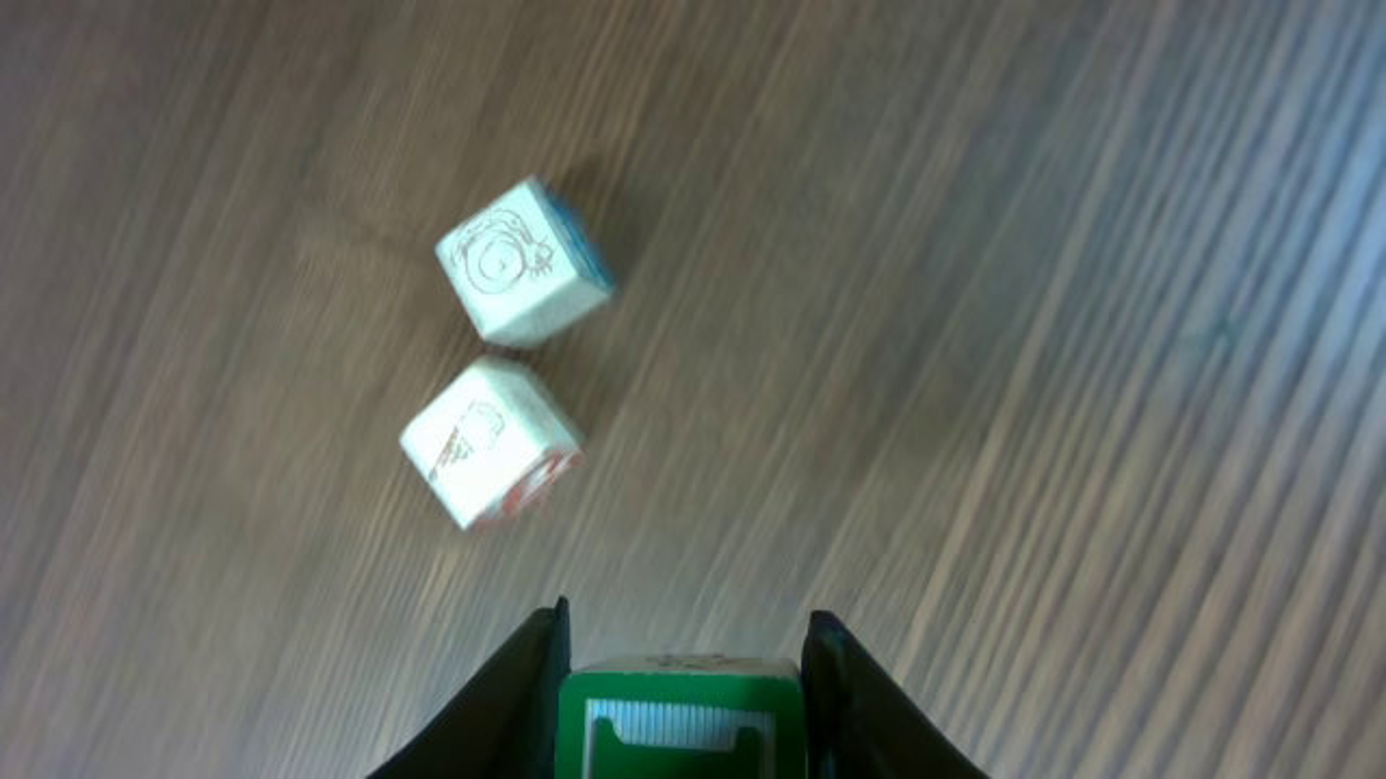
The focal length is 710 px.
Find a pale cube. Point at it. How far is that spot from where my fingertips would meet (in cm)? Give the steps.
Where the fingertips would meet: pixel (684, 645), depth ≈ 9.5 cm
Pale cube: pixel (527, 271), depth ≈ 17.6 cm
Ahead = object depth − fingertip depth = 17.6 − 9.5 = 8.1 cm
Right of the fingertips ≈ -4.0 cm
Down from the fingertips ≈ -6.4 cm
Straight-line distance = √(ahead² + right² + down²) = √(8.1² + (-4.0)² + (-6.4)²) = 11.1 cm
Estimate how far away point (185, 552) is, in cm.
23.2
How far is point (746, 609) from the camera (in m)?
0.189
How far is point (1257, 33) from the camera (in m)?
0.170
